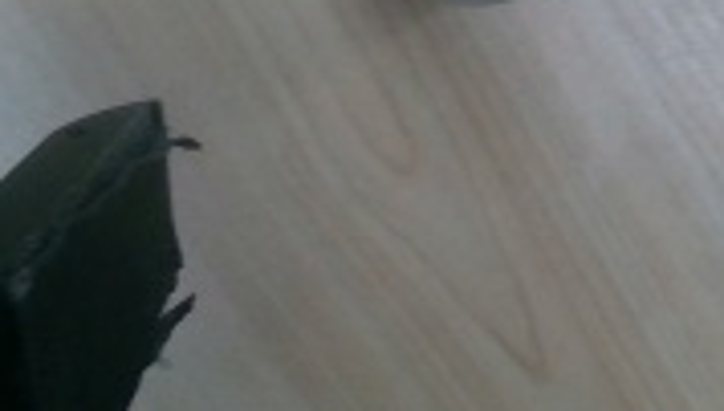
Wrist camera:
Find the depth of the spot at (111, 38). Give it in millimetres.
163 mm.
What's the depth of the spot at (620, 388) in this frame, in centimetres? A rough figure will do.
Looks like 18 cm.
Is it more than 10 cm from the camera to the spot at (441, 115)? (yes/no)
yes
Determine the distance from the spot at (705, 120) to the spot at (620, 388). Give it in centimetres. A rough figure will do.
Around 6 cm, point to point.
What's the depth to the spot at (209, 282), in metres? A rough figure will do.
Maybe 0.17 m.
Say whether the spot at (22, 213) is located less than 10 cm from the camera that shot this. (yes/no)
yes
